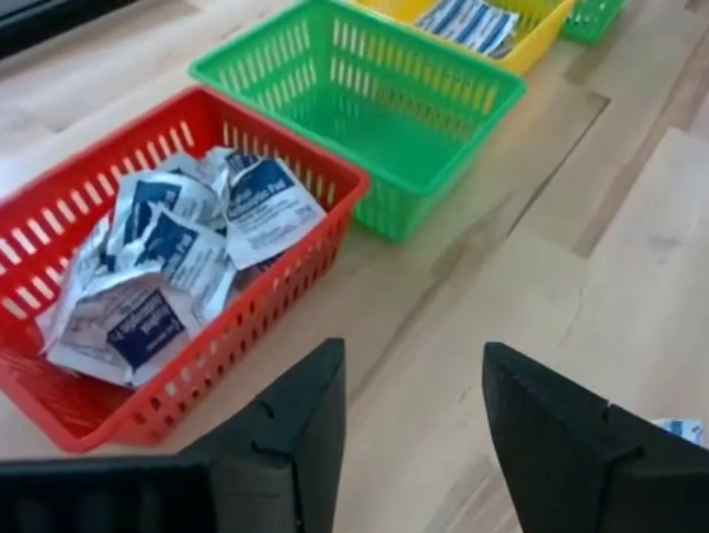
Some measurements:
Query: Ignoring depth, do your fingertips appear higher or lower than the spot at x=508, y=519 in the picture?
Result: Higher.
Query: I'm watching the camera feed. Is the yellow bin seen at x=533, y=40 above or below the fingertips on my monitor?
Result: Above.
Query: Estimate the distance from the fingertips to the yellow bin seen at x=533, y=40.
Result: 26.9 centimeters.
